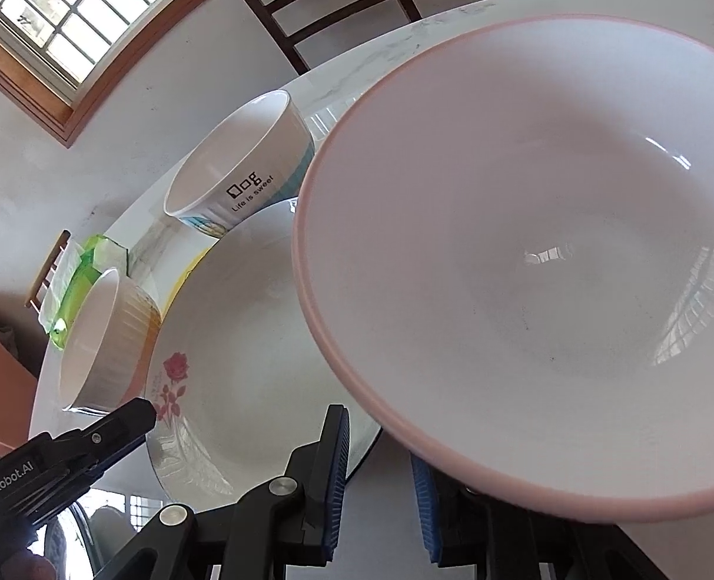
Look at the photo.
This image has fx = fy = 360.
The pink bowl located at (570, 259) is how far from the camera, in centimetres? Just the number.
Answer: 11.3
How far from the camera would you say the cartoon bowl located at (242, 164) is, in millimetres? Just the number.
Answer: 186
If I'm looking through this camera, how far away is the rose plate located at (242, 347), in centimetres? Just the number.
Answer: 18.8
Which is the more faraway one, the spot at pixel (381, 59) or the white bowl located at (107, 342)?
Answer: spot at pixel (381, 59)
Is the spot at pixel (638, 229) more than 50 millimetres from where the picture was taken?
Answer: yes
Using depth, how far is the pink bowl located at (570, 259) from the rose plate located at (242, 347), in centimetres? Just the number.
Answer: 16.3
